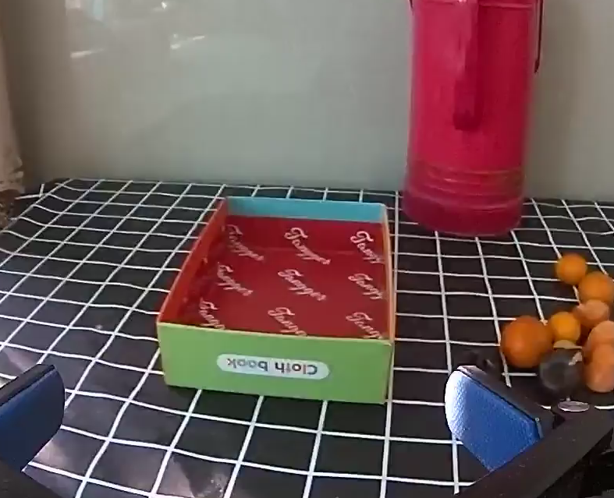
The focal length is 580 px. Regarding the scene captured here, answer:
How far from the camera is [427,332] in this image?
483 mm

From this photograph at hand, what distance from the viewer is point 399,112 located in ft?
2.433

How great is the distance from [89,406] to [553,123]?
0.649 m

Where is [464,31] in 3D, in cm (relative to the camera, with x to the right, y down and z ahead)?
(15.7, -21.0, 52.8)

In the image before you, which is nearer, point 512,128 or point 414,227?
point 512,128

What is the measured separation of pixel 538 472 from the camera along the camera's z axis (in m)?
0.075

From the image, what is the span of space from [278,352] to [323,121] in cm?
44.3

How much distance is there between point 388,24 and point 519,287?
1.212 feet

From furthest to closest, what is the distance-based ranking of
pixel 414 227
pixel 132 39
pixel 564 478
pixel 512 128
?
pixel 132 39, pixel 414 227, pixel 512 128, pixel 564 478

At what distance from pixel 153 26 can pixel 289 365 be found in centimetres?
54.6

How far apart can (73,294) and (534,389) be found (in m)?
0.415

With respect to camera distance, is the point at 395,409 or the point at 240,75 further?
the point at 240,75

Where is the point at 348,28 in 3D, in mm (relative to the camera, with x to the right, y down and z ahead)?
(56, -279, 703)

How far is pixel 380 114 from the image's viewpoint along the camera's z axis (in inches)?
29.38

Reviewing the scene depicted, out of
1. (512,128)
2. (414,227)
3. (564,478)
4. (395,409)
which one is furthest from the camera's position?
(414,227)

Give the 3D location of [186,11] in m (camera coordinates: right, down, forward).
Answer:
(-0.157, -0.317, 0.719)

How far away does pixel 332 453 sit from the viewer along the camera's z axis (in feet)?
1.182

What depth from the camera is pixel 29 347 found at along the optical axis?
0.445m

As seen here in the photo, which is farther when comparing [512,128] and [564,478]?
[512,128]

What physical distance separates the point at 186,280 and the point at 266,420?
145 millimetres

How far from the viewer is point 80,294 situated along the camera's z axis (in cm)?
52.4

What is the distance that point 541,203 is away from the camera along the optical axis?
73.0cm

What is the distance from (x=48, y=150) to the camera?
0.829 meters
